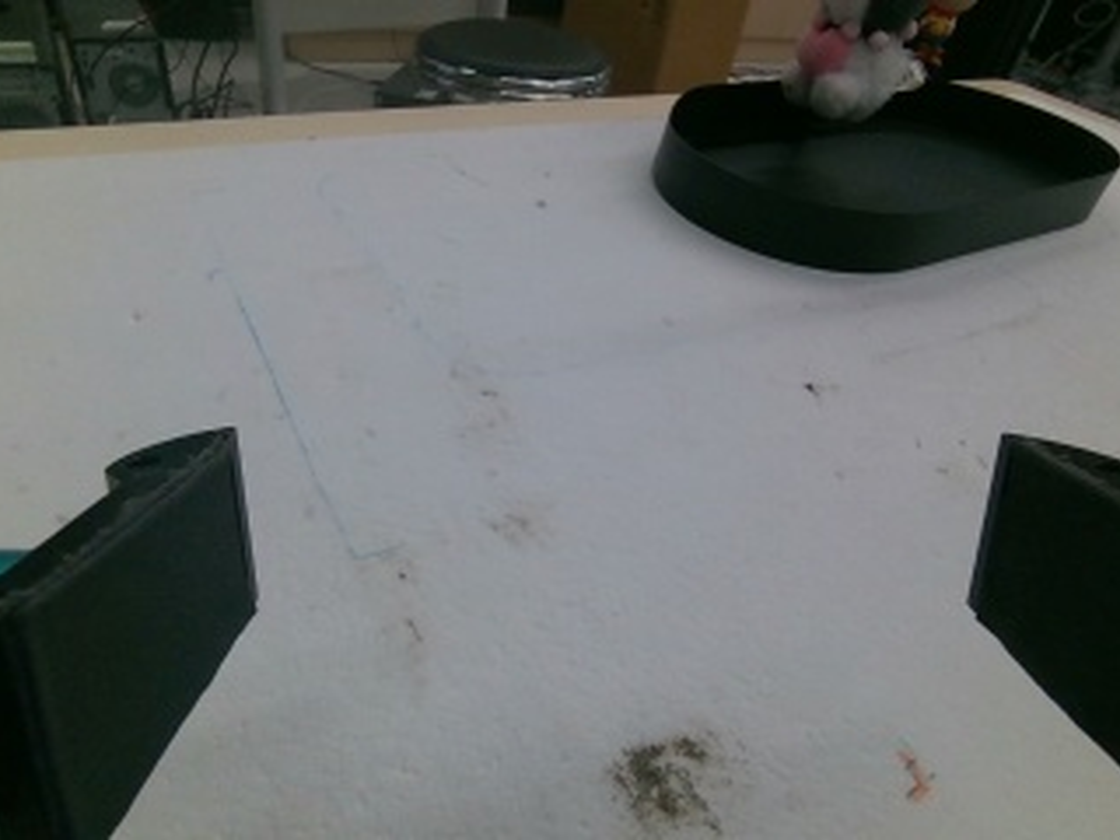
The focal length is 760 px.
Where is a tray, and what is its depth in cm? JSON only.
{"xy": [876, 218], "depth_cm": 33.1}
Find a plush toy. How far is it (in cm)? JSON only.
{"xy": [845, 61], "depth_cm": 43.0}
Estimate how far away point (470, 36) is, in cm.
129.1
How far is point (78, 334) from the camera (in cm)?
24.8
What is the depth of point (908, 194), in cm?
44.2
